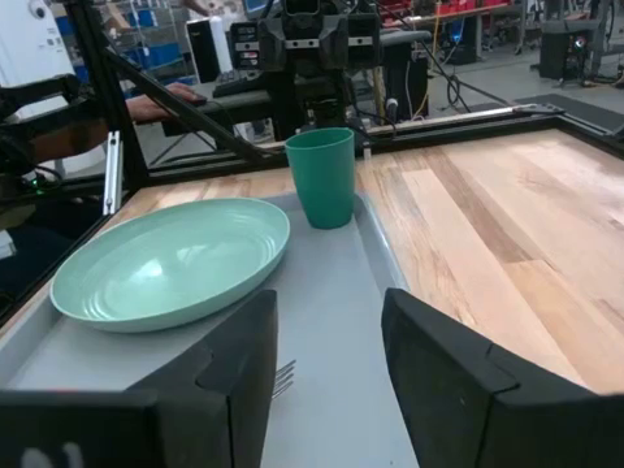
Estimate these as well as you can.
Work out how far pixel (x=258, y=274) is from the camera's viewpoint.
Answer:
38.5 centimeters
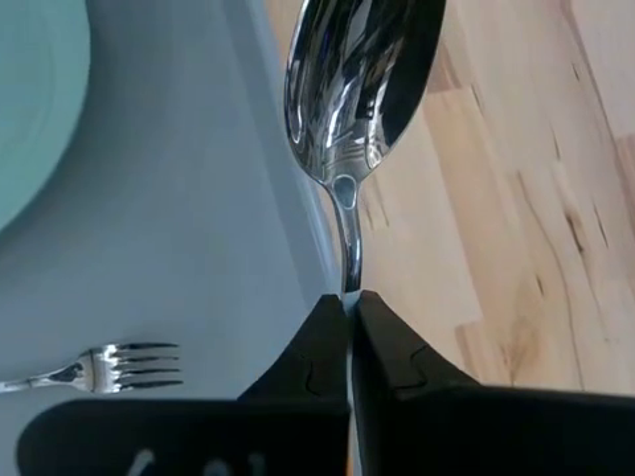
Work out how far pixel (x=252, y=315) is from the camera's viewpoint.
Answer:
24.6 centimeters
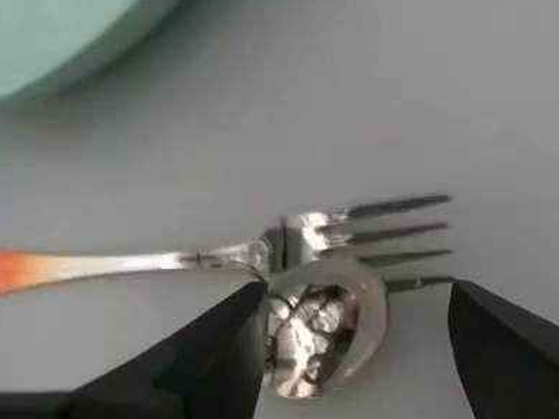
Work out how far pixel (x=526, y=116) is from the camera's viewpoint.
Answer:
12.1 centimeters
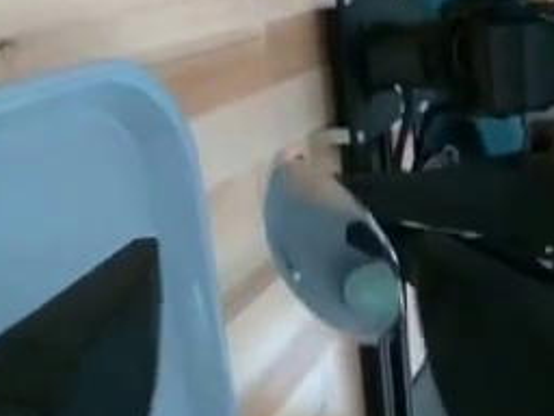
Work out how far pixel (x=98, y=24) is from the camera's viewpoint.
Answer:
32.1 centimeters
